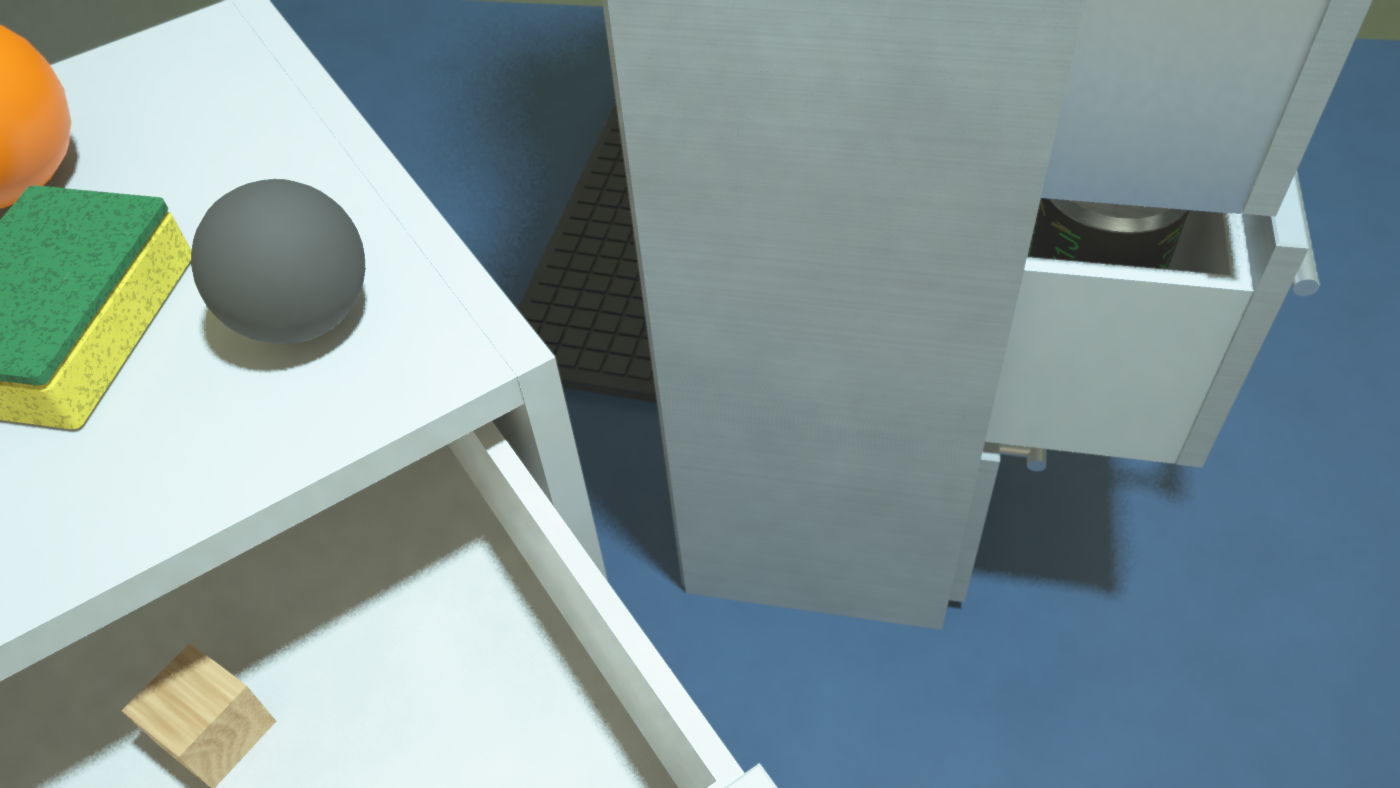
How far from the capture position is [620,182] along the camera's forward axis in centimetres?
95.7

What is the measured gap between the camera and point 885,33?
0.39 metres

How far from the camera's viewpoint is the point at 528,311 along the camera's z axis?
2.854 ft

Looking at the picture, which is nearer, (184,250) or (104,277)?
(104,277)

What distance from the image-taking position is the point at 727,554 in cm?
68.3

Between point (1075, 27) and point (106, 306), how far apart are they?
1.119ft

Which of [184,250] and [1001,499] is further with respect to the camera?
[1001,499]

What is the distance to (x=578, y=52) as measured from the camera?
1.11 metres

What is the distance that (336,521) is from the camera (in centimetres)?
49.2

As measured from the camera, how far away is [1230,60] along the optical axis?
1.293 ft

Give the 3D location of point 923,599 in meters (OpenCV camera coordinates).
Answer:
(0.132, 0.122, 0.680)

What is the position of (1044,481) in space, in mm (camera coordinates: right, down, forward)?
(230, 58, 768)

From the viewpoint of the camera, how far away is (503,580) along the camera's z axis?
47.0cm

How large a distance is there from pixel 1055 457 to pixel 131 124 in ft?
1.92

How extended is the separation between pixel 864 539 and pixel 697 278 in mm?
212

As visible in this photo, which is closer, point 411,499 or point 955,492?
point 411,499

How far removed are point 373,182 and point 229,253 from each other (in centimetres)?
10.5

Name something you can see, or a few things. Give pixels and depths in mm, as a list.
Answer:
- cube (200,715): 406 mm
